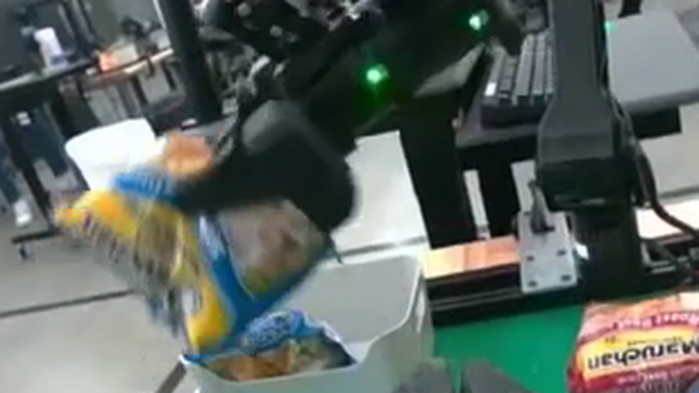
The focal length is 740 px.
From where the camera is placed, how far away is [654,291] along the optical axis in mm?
620

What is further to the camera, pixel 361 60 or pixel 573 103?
pixel 573 103

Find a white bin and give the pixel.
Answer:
(343,325)

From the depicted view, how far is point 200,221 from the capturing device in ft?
1.235

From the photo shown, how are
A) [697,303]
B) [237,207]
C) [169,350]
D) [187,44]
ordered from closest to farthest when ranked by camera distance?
[237,207] → [697,303] → [187,44] → [169,350]

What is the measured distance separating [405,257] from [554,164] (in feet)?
0.508

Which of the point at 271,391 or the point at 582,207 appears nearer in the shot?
the point at 271,391

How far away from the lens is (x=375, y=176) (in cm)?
385.1

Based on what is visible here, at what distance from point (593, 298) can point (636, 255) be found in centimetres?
5.3

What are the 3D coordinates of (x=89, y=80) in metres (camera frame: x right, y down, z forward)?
(-1.478, -0.651, 4.353)

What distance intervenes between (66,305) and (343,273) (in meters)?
3.198

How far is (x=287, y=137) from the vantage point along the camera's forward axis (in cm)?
34.2

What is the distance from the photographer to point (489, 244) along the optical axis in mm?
773

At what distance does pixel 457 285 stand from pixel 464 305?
0.044 meters

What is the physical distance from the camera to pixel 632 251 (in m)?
0.618

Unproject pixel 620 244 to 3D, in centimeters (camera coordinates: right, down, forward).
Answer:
(23.3, 4.1, 61.9)

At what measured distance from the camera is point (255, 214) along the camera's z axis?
36.6 centimetres

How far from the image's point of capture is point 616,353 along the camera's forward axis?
497 millimetres
